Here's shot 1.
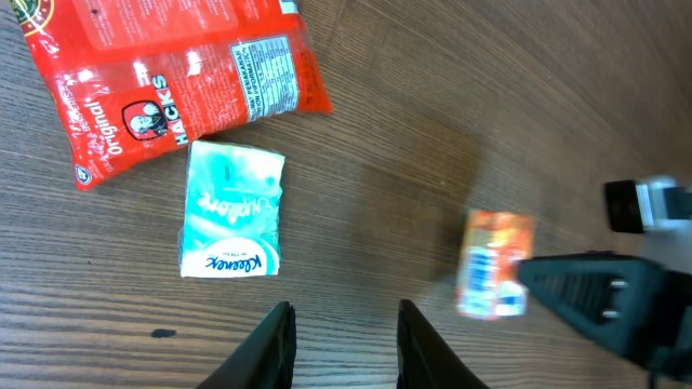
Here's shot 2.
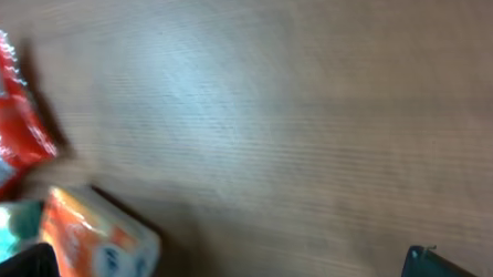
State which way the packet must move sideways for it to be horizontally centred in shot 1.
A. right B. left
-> A
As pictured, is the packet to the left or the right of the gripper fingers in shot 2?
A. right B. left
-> B
